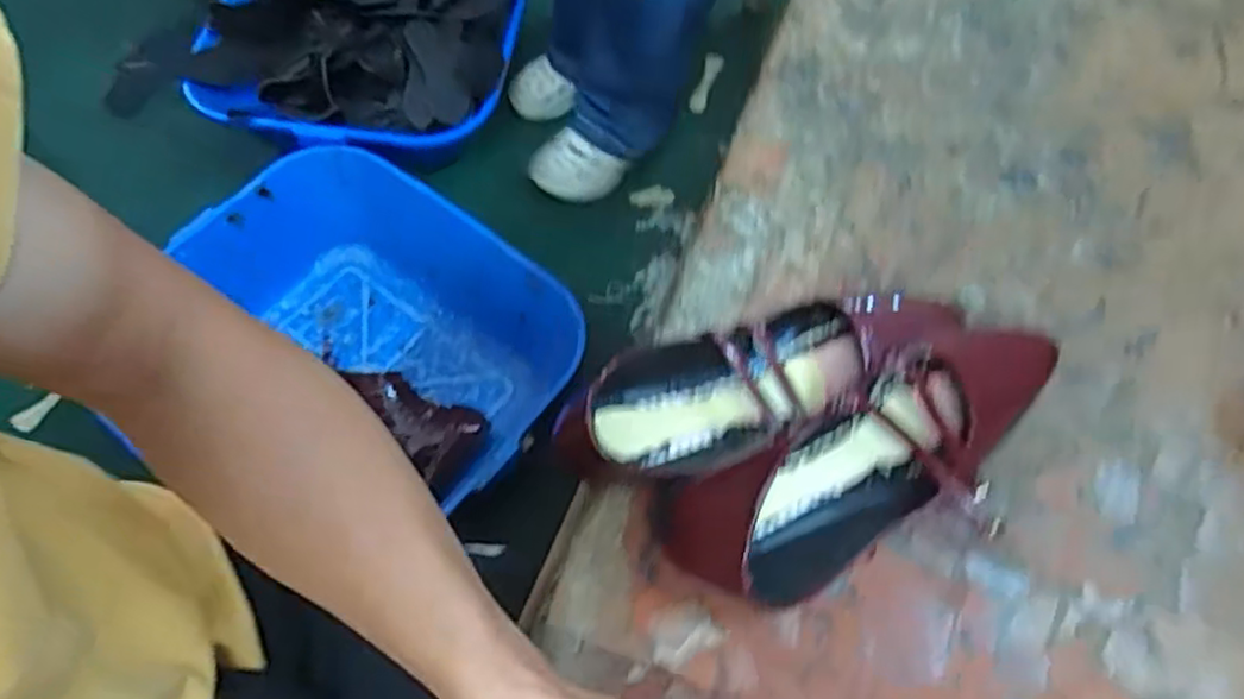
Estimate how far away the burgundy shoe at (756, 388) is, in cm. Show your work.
Edges: (552, 437), (963, 323)
True size across the line of sight ≈ 23.9 cm
Apparent size = √((963 − 552)² + (437 − 323)²) = 427 px
Focal length ≈ 810 px
Depth = focal length × true size ÷ apparent size = 810 × 23.9 ÷ 427 = 45.3 cm
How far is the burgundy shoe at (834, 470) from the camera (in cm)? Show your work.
Edges: (669, 558), (1057, 347)
True size across the line of sight ≈ 23.2 cm
Apparent size = √((1057 − 669)² + (558 − 347)²) = 442 px
Depth = focal length × true size ÷ apparent size = 810 × 23.2 ÷ 442 = 42.5 cm
